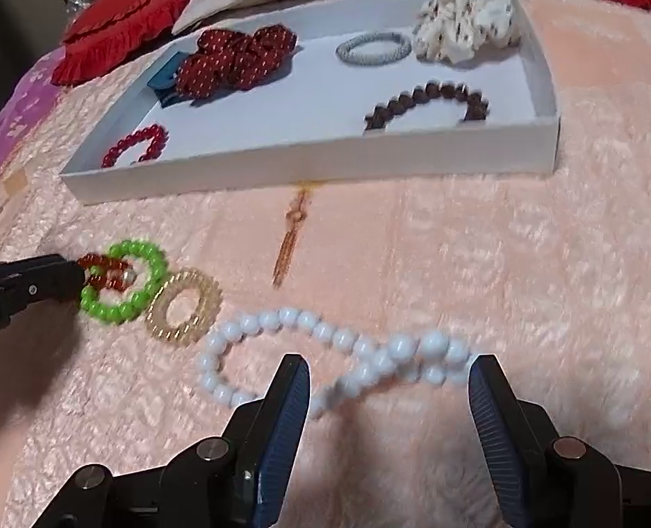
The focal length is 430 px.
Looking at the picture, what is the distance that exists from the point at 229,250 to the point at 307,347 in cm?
7.4

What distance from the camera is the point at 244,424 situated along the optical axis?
9.2cm

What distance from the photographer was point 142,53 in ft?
1.640

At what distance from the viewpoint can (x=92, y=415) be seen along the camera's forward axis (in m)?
0.181

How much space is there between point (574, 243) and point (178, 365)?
18.4 cm

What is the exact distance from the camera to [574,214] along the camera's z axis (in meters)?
0.170

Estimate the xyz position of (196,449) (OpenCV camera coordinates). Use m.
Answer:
(-0.027, 0.038, 0.080)

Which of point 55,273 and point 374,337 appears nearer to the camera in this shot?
point 374,337

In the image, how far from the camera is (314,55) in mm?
330

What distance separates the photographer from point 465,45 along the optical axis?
0.241m

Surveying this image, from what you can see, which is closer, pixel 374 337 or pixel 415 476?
pixel 415 476

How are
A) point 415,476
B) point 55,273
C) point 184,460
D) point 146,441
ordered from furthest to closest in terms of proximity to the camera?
point 55,273
point 146,441
point 415,476
point 184,460

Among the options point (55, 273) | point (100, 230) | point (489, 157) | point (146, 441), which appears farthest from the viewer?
point (100, 230)

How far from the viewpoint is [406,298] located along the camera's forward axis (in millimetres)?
171

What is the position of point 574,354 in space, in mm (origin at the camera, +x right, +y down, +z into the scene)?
(90, 34, 135)

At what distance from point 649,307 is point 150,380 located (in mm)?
218

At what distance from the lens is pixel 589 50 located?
0.245 m

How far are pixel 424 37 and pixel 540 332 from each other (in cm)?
21.6

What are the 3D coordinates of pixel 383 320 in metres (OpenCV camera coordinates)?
(0.023, 0.023, 0.168)

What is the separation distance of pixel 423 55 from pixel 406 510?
0.281m

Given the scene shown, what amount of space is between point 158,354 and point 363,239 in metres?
0.112

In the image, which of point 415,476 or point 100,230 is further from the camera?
point 100,230

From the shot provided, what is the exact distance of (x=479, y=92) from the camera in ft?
0.745
